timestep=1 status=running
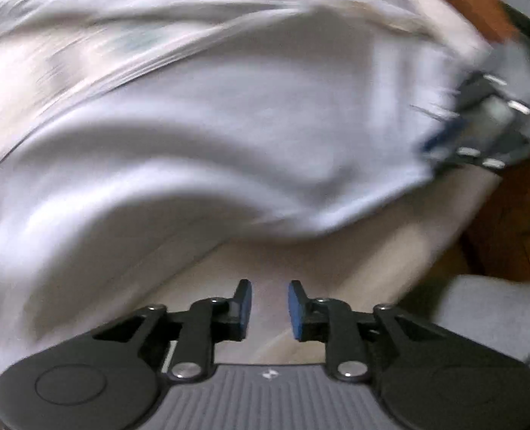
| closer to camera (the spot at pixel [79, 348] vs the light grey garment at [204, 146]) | spot at pixel [79, 348] |
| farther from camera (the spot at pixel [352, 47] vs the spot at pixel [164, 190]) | spot at pixel [352, 47] |
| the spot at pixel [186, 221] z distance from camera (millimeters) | 188 |
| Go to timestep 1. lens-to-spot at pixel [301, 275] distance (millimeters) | 198 |
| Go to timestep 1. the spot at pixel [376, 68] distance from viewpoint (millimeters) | 279 |
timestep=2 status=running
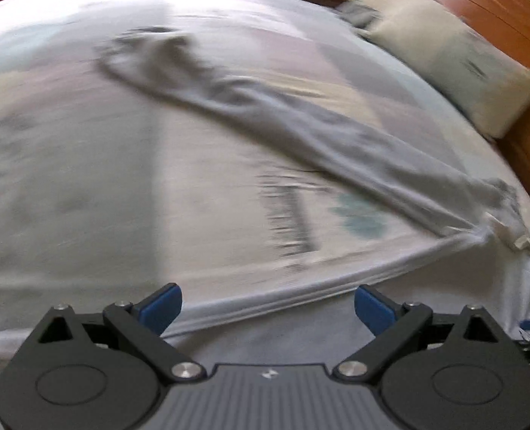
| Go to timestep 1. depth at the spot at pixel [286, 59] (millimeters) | 245 |
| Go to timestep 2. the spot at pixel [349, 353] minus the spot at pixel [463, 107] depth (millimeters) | -535 |
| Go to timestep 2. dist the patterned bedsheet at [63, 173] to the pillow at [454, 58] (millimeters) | 1063 |
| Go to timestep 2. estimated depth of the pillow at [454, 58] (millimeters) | 688 |
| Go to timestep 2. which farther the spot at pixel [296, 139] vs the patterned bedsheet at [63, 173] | spot at pixel [296, 139] |
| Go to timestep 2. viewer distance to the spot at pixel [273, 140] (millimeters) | 307 |
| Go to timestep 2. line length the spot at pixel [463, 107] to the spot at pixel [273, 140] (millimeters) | 823 |
